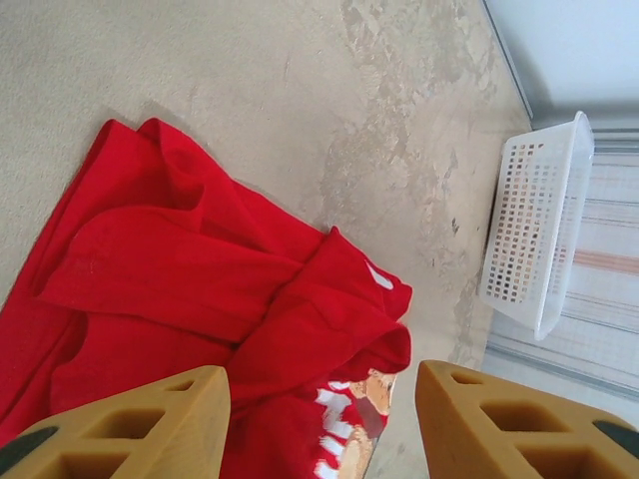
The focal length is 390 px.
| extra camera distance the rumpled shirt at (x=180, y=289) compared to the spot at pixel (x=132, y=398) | 137 millimeters. |
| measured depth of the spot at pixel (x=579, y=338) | 744 millimeters. |
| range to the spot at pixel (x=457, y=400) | 70 millimeters. |
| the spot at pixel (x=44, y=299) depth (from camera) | 167 millimeters. |
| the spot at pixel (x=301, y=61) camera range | 266 millimeters. |
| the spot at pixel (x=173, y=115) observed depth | 202 millimeters. |
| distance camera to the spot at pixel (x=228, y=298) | 236 millimeters. |
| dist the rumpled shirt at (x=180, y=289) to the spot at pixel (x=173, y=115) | 93 millimeters. |
